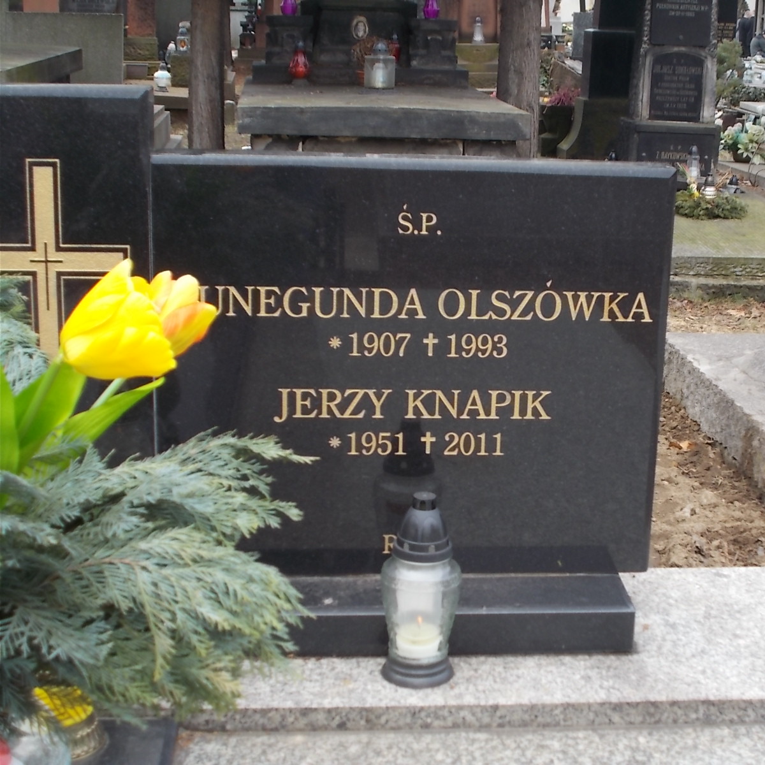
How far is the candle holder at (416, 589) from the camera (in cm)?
211.3
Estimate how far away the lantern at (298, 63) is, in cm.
711.3
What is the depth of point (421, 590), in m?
2.055
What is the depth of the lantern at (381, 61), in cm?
704.3
